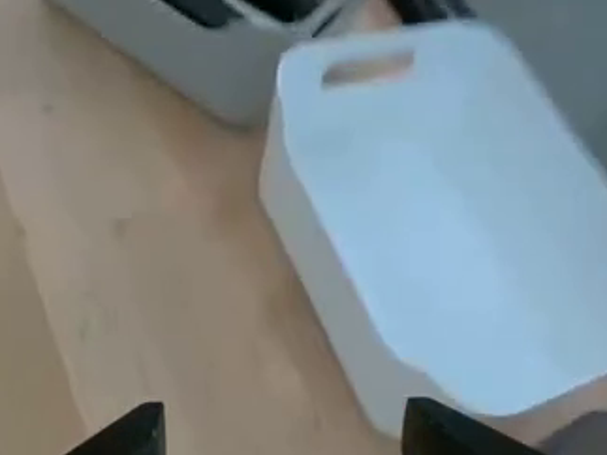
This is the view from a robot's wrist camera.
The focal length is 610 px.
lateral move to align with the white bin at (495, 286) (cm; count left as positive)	-15
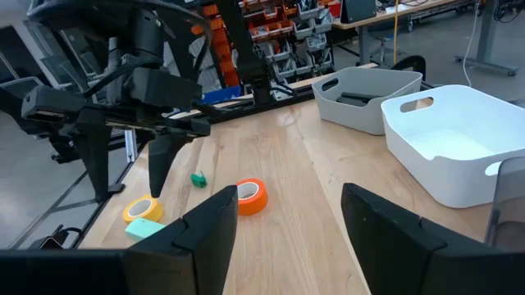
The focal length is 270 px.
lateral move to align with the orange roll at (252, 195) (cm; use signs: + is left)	3
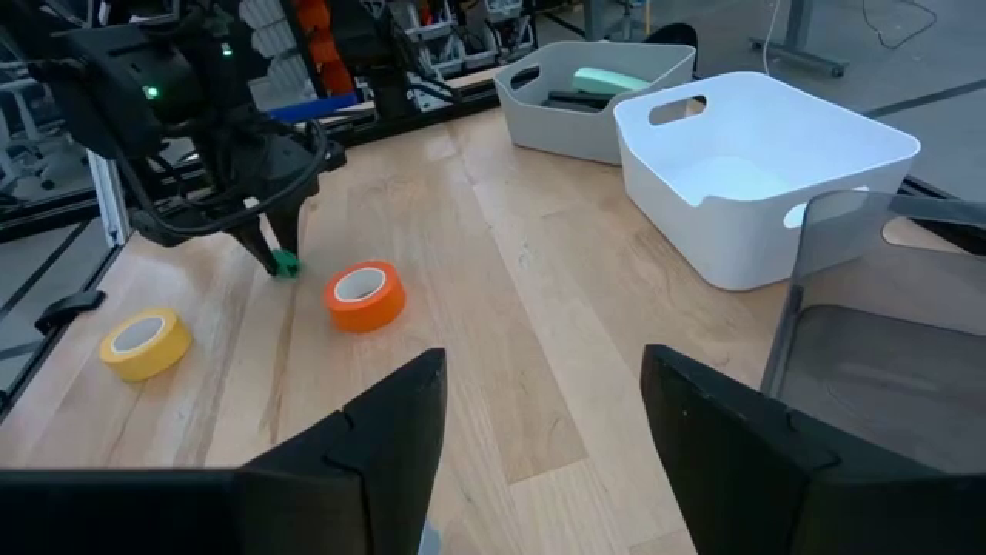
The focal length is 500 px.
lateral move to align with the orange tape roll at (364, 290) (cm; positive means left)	12
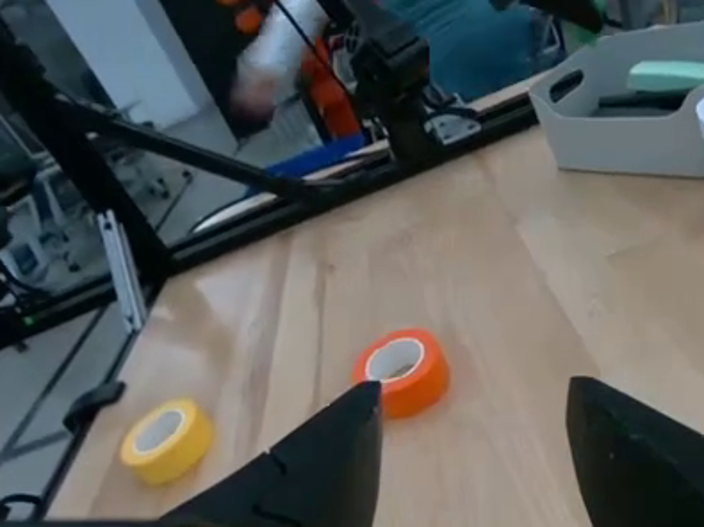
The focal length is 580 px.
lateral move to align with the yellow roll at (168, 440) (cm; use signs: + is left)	19
